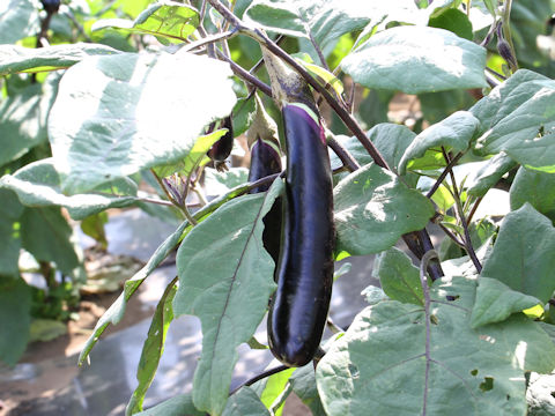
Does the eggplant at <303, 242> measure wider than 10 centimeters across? no
